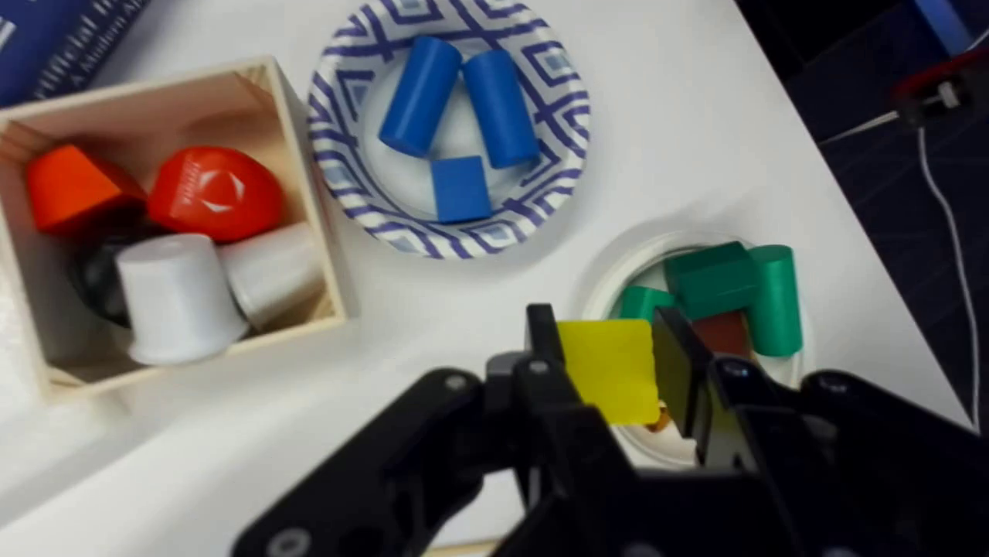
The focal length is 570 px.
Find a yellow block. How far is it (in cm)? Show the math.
Position in the image: (606, 345)
Edge pixels: (603, 321), (614, 424)
Apparent span = √((614 − 603)² + (424 − 321)²) = 104 px
True span ≈ 3.2 cm
Depth = focal length × true span ÷ apparent span = 570 × 3.2 ÷ 104 = 17.5 cm
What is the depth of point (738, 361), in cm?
13.0
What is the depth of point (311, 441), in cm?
32.8
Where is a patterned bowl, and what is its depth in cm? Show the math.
Position in the image: (379, 182)
Edge pixels: (309, 129), (588, 129)
Apparent span = 588 − 309 = 279 px
True span ≈ 15.1 cm
Depth = focal length × true span ÷ apparent span = 570 × 15.1 ÷ 279 = 30.8 cm
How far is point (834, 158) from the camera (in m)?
1.271
